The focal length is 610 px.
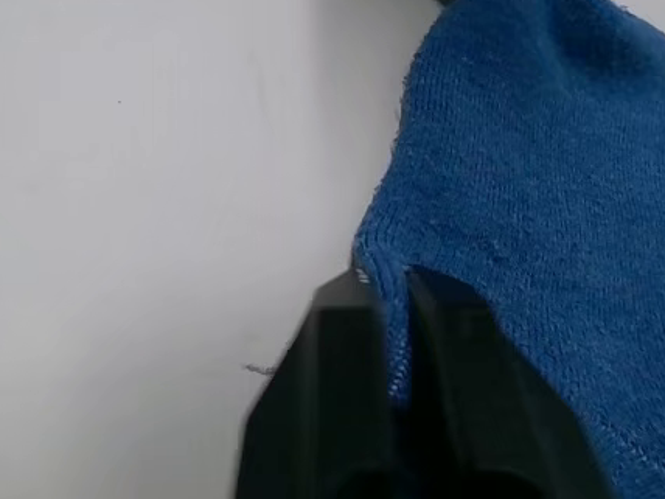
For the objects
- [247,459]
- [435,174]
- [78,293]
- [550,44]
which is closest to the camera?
[247,459]

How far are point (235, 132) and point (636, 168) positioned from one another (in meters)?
0.089

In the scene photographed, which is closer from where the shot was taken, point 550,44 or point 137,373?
point 137,373

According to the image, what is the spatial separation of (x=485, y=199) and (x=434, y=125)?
18 mm

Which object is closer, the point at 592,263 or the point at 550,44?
the point at 592,263

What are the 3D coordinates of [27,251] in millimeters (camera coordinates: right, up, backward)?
(-43, 0, -85)

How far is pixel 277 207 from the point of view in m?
0.101

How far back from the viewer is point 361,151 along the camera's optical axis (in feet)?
0.365

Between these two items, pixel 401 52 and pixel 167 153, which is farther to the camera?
pixel 401 52

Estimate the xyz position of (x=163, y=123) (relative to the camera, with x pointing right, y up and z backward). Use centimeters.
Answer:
(-2.8, 2.1, -10.1)

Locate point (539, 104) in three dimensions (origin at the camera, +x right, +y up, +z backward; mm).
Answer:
(45, 31, -129)

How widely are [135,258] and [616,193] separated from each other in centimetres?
9.7

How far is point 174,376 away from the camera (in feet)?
0.279

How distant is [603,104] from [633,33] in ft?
0.075

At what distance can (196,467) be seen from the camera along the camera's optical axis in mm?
81

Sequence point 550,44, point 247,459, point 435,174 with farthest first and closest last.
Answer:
point 550,44 > point 435,174 > point 247,459

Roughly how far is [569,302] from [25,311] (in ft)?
0.291

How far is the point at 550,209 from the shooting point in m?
0.118

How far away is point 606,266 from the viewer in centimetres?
11.6

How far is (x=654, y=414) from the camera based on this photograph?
0.338ft

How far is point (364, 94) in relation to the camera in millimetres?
118

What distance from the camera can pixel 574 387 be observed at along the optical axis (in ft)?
0.331
